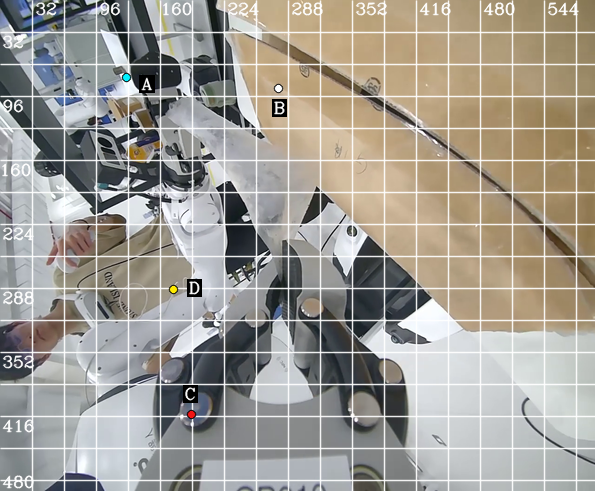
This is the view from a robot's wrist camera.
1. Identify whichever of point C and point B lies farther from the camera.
Point B.
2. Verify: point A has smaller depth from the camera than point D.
Nope.
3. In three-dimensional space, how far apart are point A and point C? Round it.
224 cm.
